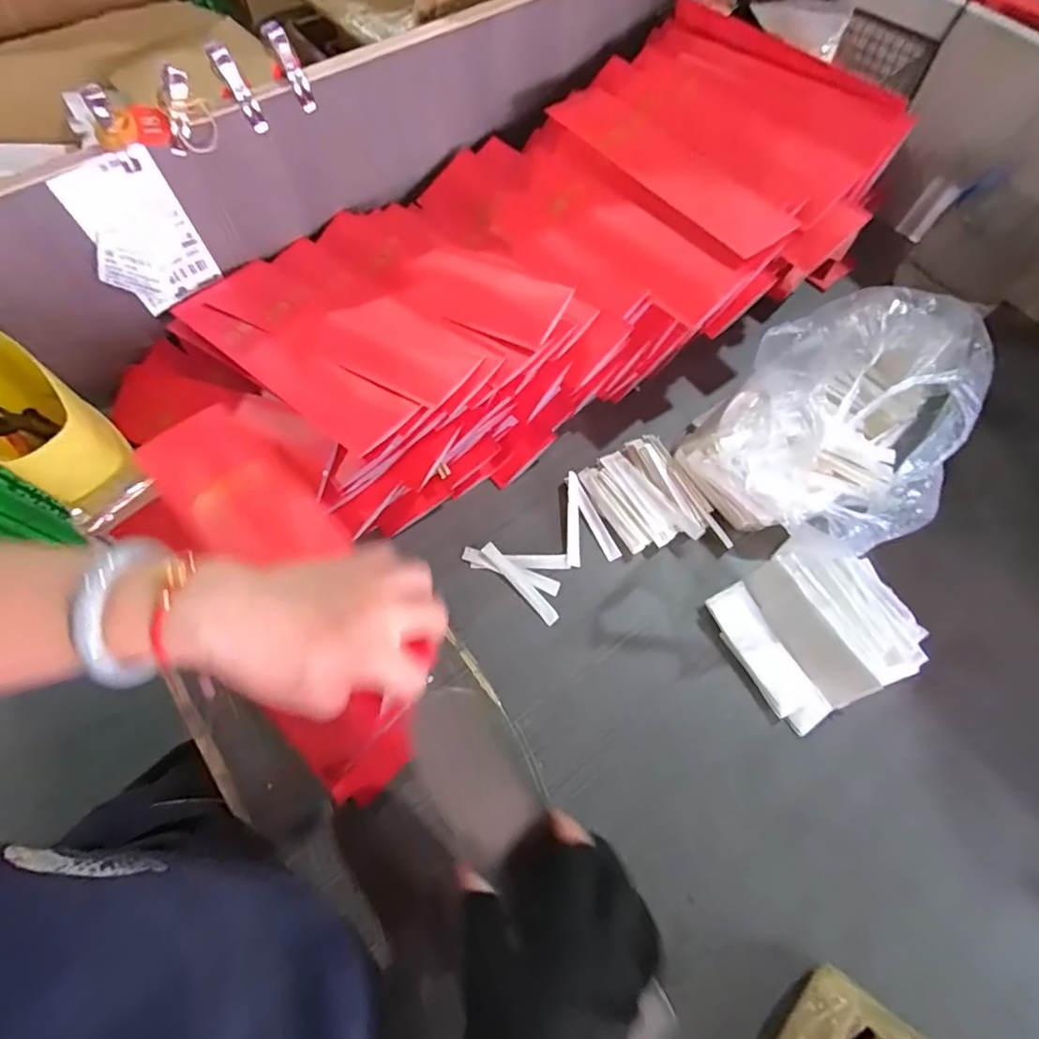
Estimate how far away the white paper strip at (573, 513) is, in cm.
50.6
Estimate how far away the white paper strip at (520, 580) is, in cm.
48.4
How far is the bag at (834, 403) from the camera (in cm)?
49.9
